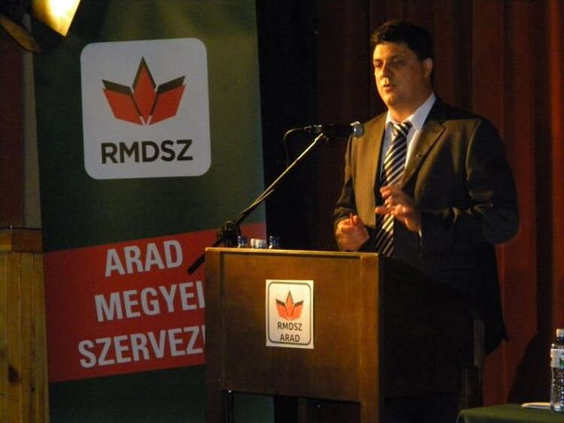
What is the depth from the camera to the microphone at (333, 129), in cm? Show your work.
Opposite edges: (303, 131), (363, 129)
True size across the line of sight: about 18.6 cm
Apparent size = sqrt((363 - 303)^2 + (131 - 129)^2) = 60 px
Focal length: about 2400 px
Depth = focal length * true size / apparent size = 2400 * 18.6 / 60 = 744.0 cm
